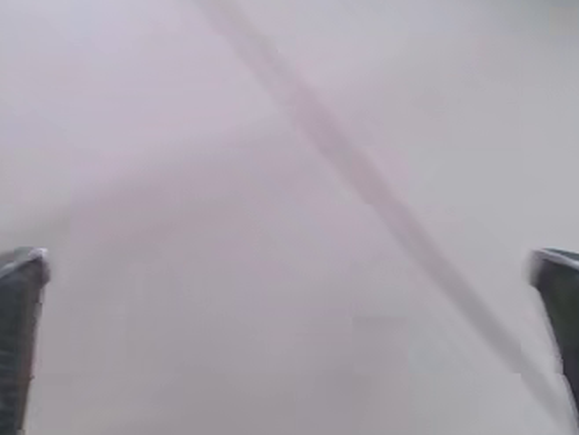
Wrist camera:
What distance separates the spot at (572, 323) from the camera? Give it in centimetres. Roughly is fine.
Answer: 9
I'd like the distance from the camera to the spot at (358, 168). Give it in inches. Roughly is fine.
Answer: 9
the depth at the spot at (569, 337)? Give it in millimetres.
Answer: 96
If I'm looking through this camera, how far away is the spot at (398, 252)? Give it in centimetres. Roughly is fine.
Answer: 21
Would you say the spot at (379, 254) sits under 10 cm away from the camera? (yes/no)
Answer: no
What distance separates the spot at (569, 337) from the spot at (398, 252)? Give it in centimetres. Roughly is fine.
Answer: 12
